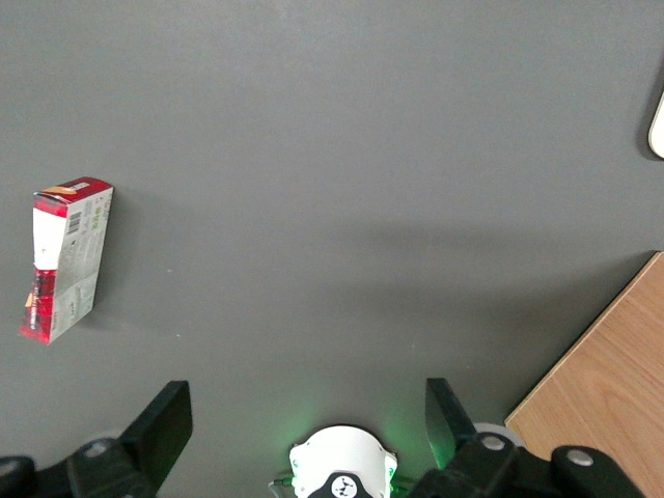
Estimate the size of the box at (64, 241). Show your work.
Actual size ~ 22.5 cm
Edges: (46, 343), (76, 179)
Apparent size = sqrt((76 - 46)**2 + (343 - 179)**2) = 167 px
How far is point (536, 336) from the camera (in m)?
0.61
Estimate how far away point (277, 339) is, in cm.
63.8
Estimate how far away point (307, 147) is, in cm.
53.2
